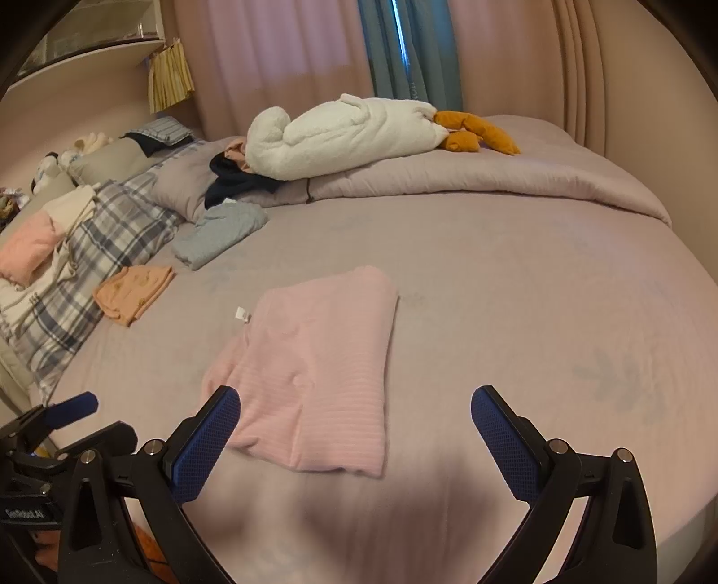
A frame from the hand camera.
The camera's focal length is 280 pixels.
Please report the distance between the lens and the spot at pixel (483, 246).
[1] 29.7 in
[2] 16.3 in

2

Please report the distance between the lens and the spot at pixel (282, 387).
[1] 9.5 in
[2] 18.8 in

1

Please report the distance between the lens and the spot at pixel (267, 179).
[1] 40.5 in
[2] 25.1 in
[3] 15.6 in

2

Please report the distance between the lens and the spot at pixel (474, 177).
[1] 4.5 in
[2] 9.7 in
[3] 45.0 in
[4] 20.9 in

4

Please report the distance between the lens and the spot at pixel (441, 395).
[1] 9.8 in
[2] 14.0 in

1

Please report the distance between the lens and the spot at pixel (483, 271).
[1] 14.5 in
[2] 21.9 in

1

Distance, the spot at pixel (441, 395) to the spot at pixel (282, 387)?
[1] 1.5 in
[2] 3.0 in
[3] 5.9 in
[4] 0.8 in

3

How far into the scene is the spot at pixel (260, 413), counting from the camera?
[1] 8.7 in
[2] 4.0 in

1

